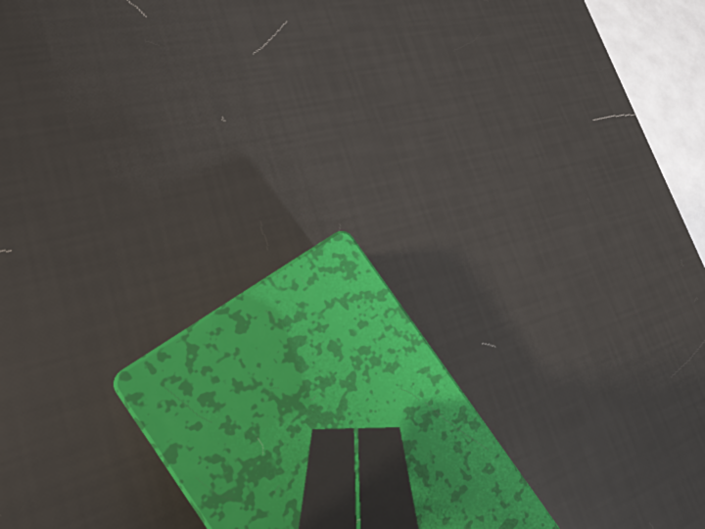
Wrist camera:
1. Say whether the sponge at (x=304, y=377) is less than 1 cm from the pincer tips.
No.
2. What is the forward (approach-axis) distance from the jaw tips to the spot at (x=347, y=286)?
3.7 cm.
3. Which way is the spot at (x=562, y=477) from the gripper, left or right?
Right.
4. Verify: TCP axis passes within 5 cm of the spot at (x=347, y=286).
Yes.
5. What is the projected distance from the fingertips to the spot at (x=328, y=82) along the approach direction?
10.7 cm.
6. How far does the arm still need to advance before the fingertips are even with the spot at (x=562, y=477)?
6.0 cm.
